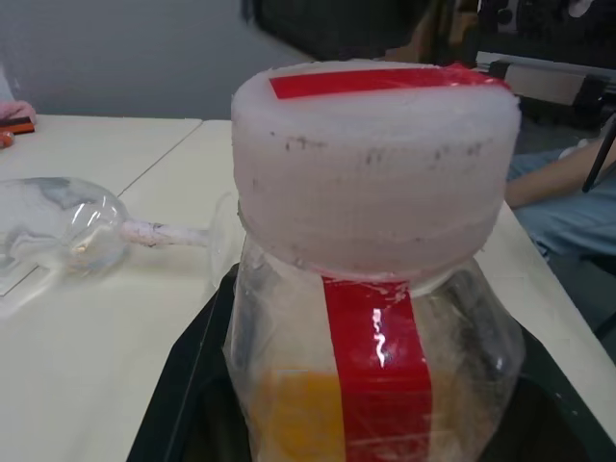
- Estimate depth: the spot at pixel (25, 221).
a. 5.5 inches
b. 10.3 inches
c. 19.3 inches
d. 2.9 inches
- b
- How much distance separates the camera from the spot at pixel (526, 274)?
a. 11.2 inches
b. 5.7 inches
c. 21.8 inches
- a
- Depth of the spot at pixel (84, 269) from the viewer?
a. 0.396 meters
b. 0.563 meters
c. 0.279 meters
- c
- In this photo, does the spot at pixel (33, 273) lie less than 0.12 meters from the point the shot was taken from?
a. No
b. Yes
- a
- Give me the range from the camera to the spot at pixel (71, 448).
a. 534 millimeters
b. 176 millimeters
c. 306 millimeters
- b
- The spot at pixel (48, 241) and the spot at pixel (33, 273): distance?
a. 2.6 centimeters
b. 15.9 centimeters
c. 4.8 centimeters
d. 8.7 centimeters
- c
